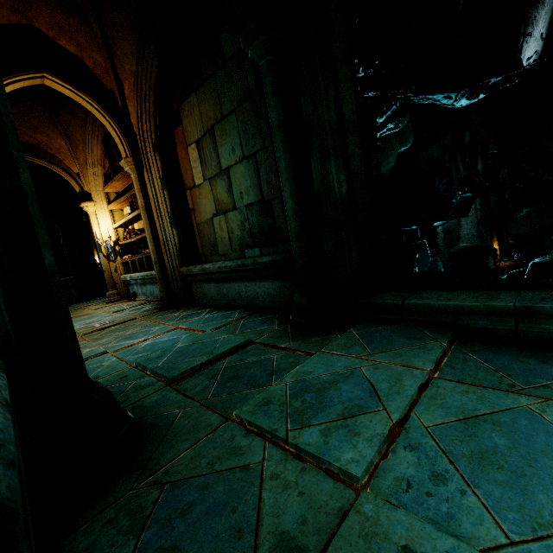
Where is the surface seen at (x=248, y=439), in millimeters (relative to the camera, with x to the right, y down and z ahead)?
(-158, 915, 1553)

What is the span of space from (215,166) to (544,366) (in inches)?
204

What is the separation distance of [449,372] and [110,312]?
753 cm

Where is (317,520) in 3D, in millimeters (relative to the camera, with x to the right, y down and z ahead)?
(155, 924, 1047)

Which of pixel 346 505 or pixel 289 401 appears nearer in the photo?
pixel 346 505

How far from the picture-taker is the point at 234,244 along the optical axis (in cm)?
530

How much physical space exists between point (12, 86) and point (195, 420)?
6202mm

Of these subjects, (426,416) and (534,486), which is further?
(426,416)

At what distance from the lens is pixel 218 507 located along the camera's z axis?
117cm

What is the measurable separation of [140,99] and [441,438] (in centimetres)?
682

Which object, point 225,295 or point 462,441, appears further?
point 225,295

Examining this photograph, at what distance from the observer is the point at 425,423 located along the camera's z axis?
143 centimetres

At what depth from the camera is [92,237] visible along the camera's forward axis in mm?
27406

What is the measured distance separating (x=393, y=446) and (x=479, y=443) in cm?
37

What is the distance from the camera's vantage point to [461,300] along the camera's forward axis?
257 cm

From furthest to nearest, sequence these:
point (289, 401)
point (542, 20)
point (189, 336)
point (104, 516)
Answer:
point (542, 20), point (189, 336), point (289, 401), point (104, 516)

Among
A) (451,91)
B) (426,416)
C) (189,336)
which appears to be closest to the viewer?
(426,416)

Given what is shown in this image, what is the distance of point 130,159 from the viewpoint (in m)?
5.61

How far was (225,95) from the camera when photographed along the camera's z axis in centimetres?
460

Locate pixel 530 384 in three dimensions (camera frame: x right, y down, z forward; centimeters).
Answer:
(148, 63, 161)

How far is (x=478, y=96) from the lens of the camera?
328 inches

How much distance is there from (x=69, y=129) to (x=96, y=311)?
17.1 feet

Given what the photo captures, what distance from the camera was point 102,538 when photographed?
3.71 ft
